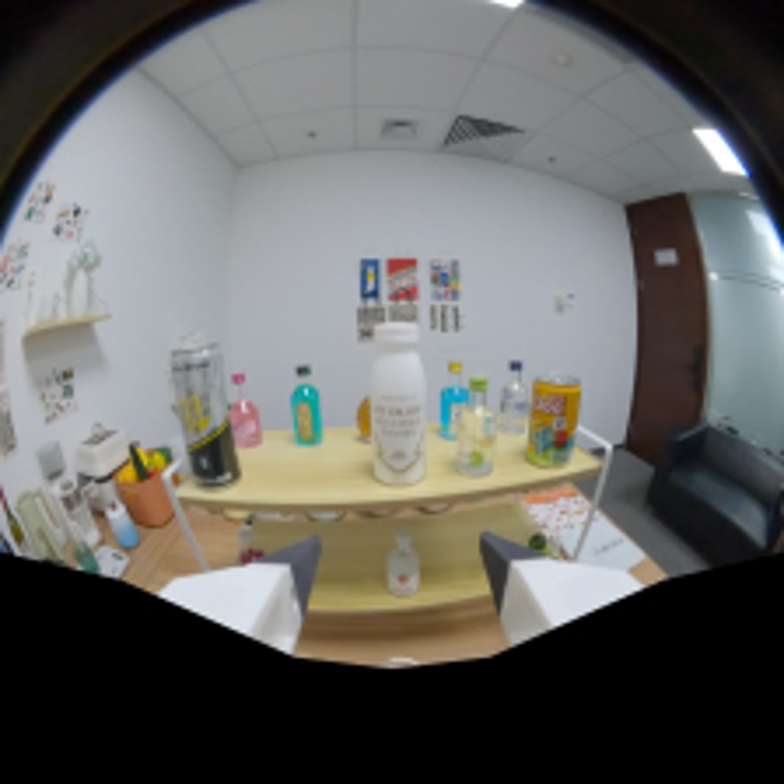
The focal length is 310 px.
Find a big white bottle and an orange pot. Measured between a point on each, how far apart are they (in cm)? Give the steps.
Big white bottle: pixel (397, 414), depth ≈ 26.4 cm
Orange pot: pixel (145, 498), depth ≈ 55.6 cm
Difference in the image plane ≈ 69.2 cm
Depth difference = 55.6 − 26.4 = 29.2 cm
Distance = √(difference in the image plane² + depth difference²) = √(69.2² + 29.2²) = 75.1 cm
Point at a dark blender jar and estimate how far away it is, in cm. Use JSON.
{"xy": [208, 439], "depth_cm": 25.1}
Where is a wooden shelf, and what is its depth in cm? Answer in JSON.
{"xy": [334, 488], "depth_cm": 28.2}
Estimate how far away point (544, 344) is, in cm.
216.8
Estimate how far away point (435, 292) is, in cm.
201.6
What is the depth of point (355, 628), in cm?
40.5
